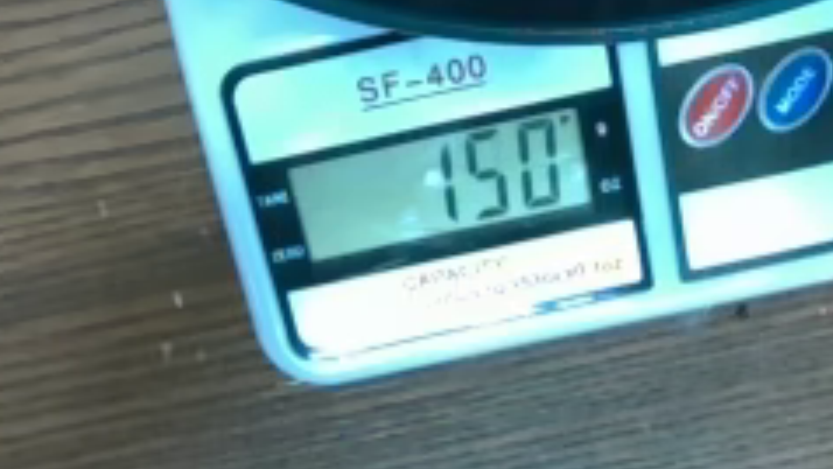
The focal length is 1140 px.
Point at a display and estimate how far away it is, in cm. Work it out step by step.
Position in the image: (495, 173)
Opposite edges: (298, 213), (582, 155)
Size in pixels = sqrt((582 - 298)**2 + (213 - 155)**2) = 290 px
Actual size ~ 5.2 cm
Depth = focal length * actual size / size in pixels = 1140 * 5.2 / 290 = 20.4 cm
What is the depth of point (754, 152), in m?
0.207
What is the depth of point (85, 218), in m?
0.222
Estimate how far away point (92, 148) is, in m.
0.219
